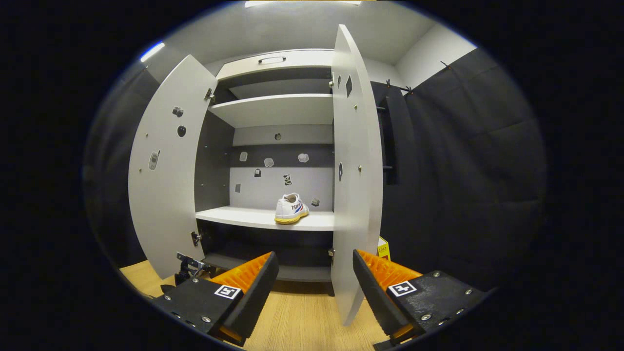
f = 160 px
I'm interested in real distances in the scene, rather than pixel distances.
**Question:** I'd like to know the distance between the spot at (x=252, y=227) and the spot at (x=288, y=280).
**Answer:** roughly 14.4 in

**Question:** How far does the spot at (x=417, y=176) lie from the point of view of this shot?
**Answer:** roughly 32.1 in

**Question:** How far from the camera would you say the spot at (x=373, y=167) is?
**Answer:** roughly 6.0 in

**Question:** What is the distance between the camera and the spot at (x=288, y=280)?
**Answer:** roughly 14.6 in

**Question:** If I drew a straight line from the spot at (x=380, y=165) to the spot at (x=373, y=167), how long would it be?
**Answer:** roughly 0.3 in

**Question:** Depth comparison between the spot at (x=252, y=227) and the spot at (x=380, y=165): which is farther?
**Answer:** the spot at (x=252, y=227)

**Question:** Of the two, the spot at (x=350, y=81) and the spot at (x=327, y=243), which is closest to the camera?
**Answer:** the spot at (x=350, y=81)

